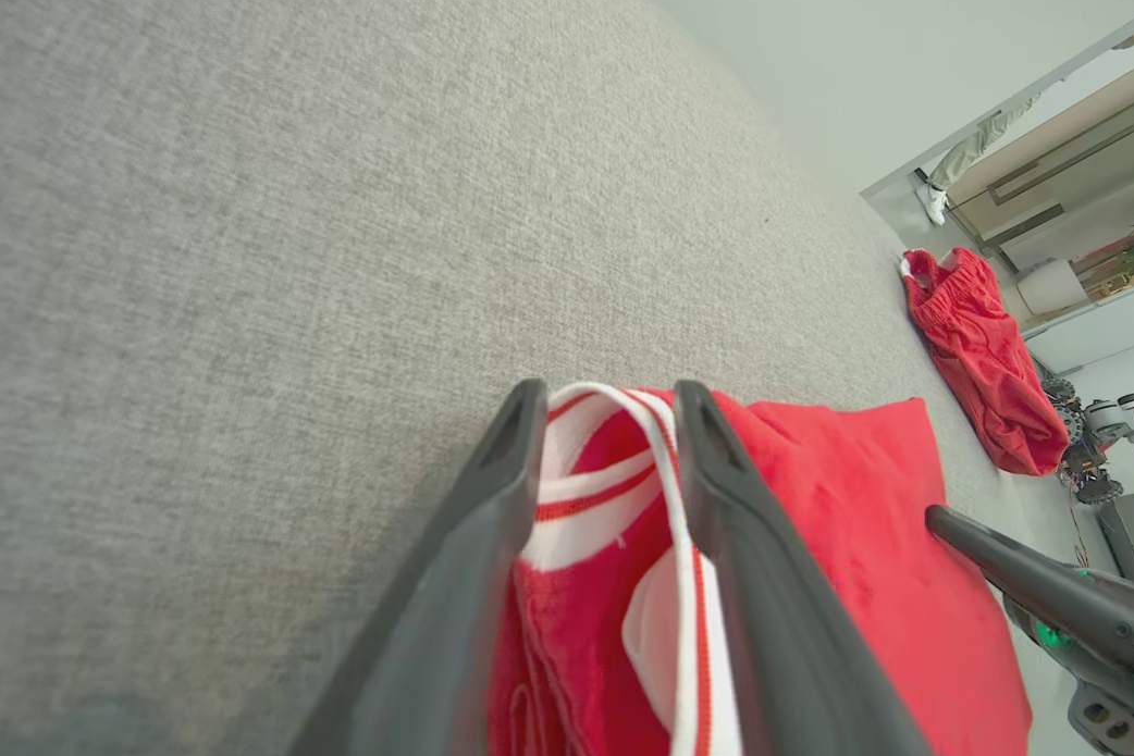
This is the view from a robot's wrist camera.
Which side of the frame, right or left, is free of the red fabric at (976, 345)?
left

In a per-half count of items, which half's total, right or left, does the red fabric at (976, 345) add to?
right

